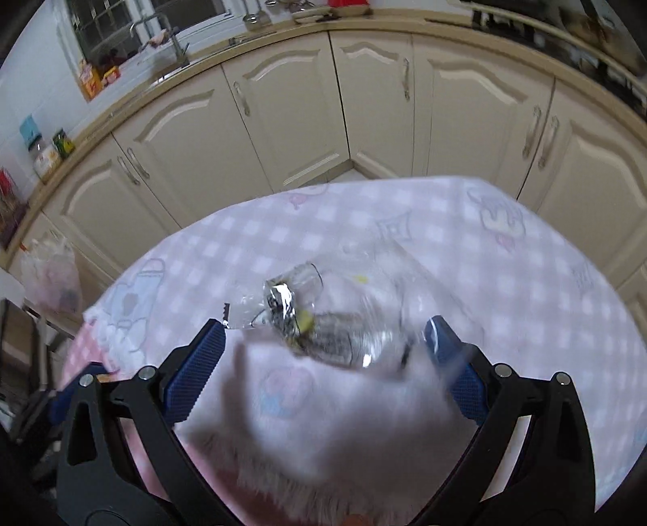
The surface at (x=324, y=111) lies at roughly 0.958 m from the camera.
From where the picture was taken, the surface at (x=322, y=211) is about 0.169 m away.
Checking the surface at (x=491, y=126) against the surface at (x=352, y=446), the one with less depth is the surface at (x=352, y=446).
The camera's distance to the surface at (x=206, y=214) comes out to 0.965 m.
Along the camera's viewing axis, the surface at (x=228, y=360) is 0.120 m out.
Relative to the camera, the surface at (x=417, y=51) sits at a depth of 0.499 m.
